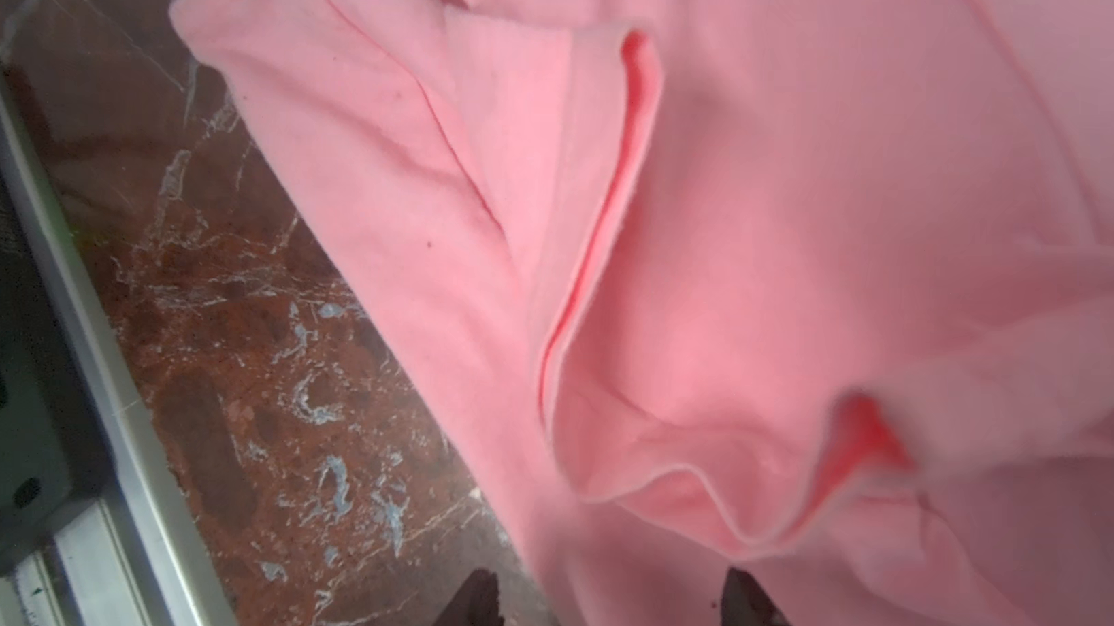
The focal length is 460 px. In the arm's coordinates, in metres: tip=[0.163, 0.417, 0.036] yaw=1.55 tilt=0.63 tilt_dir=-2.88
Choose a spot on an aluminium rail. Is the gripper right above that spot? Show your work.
Aluminium rail: pixel (109, 413)
Going straight down, the gripper lands at: (619, 552)
Offset right in the image ≈ -0.167 m
Offset up in the image ≈ 0.034 m
Image right, in the arm's axes = (cos(yaw), sin(yaw)) = (cos(1.55), sin(1.55)) = (0.021, 1.000)
Image up, in the arm's axes = (-sin(yaw), cos(yaw)) = (-1.000, 0.021)
Move = offset right × image right + offset up × image up = -0.167 × (0.021, 1.000) + 0.034 × (-1.000, 0.021) = (-0.038, -0.166) m
Target = tip + move = (0.163, 0.417) + (-0.038, -0.166) = (0.125, 0.251) m
Length of the move = √((-0.038)² + (-0.166)²) = 0.170 m
Lined up (within 0.02 m)? 0.170 ≥ 0.02, so no
